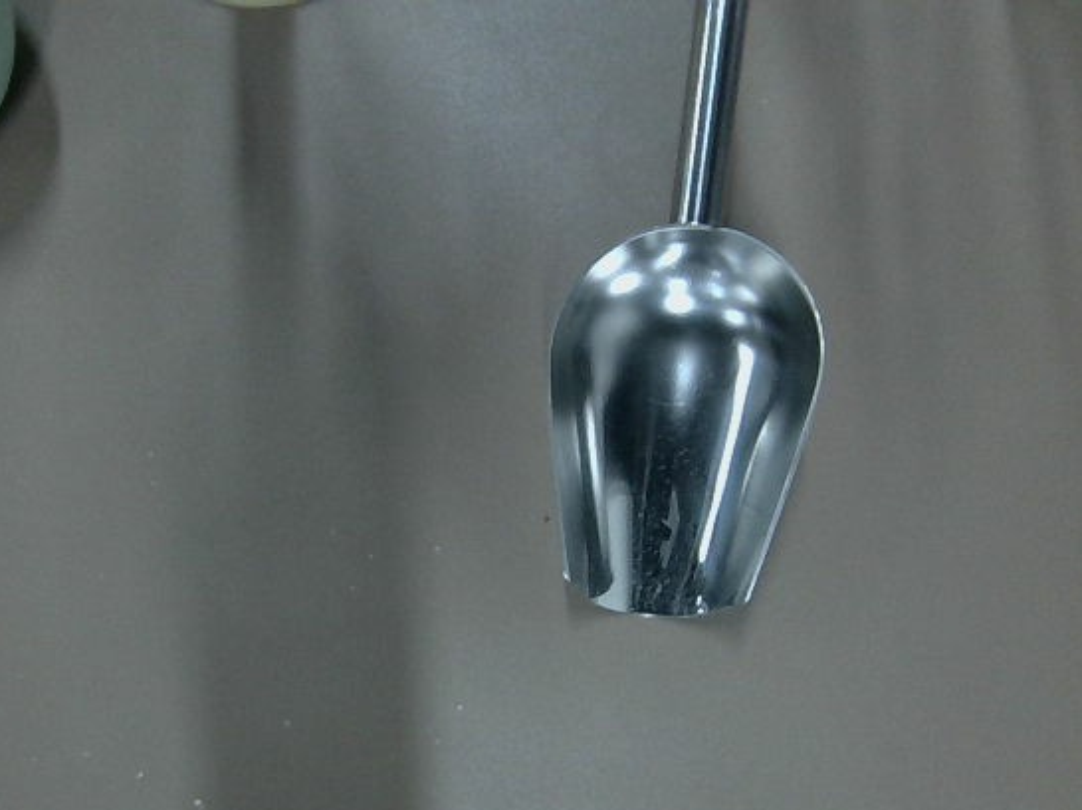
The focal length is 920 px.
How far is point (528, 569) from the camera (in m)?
0.364
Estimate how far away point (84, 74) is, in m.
0.387
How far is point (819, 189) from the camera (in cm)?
36.1
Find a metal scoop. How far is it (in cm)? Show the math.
Location: (686, 345)
Opposite edges: (686, 107), (686, 614)
Size in pixels = 614 - 107 = 507 px
Physical size ≈ 18.4 cm
Depth = focal length · physical size / size in pixels = 920 · 18.4 / 507 = 33.4 cm
